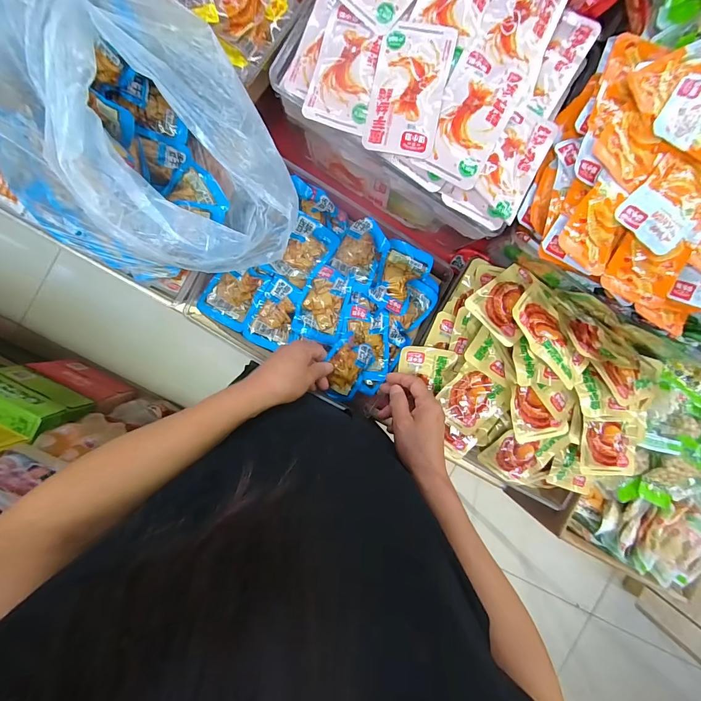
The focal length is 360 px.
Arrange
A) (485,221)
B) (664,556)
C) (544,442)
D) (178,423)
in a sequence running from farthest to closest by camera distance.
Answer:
(664,556), (544,442), (485,221), (178,423)

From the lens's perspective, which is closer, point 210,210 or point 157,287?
point 210,210

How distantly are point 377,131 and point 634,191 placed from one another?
267 millimetres

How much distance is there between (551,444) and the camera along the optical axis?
47.2cm

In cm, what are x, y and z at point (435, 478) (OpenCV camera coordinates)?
(9.2, 13.8, 38.4)

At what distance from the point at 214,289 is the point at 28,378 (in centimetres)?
86.2

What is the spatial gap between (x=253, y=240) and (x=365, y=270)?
15.3cm

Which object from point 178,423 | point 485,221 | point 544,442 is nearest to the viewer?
point 178,423

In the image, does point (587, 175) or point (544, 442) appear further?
point (544, 442)

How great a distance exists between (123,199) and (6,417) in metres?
0.840

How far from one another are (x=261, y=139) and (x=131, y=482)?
341 mm

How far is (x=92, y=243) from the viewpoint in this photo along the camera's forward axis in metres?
0.403

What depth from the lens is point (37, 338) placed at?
4.097 ft

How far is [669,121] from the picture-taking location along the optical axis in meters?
0.343

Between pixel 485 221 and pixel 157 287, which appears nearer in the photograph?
pixel 485 221

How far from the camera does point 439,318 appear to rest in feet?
1.573

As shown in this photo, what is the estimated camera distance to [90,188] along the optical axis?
13.18 inches

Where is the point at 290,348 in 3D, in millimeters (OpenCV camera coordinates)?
(-75, -2, 445)

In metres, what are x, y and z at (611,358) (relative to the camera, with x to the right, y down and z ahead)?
(0.314, 0.010, 0.428)

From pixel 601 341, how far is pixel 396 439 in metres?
0.269

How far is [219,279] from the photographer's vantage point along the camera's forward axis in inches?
19.41

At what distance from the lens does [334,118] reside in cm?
36.9

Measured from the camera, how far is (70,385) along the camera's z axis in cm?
106.2
